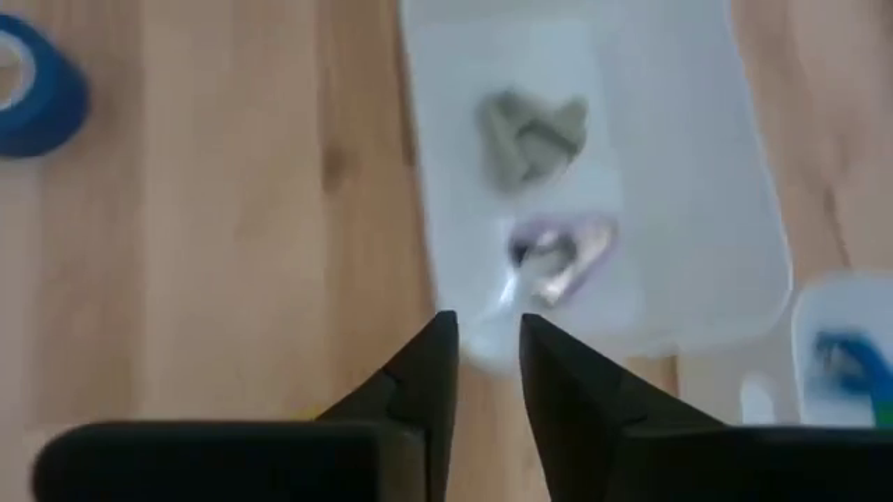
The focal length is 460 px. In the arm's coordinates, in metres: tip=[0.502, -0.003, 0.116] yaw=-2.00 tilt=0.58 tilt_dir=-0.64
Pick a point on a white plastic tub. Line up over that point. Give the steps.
White plastic tub: at (698, 166)
Where the gripper would land: (435, 342)
Gap right in the image ~ 0.152 m
Gap up in the image ~ 0.101 m
Image right, in the arm's axes = (cos(yaw), sin(yaw)) = (cos(-2.00), sin(-2.00)) = (-0.416, -0.909)
Image up, in the arm's axes = (-sin(yaw), cos(yaw)) = (0.909, -0.416)
Move = gap right * image right + gap up * image up = 0.152 * (-0.416, -0.909) + 0.101 * (0.909, -0.416) = (0.029, -0.180) m
Target = tip + move = (0.502, -0.003) + (0.029, -0.180) = (0.531, -0.183) m
Length of the move = sqrt(0.029**2 + (-0.180)**2) = 0.182 m
Lined up before moving (within 0.02 m)? 0.182 >= 0.02, so no
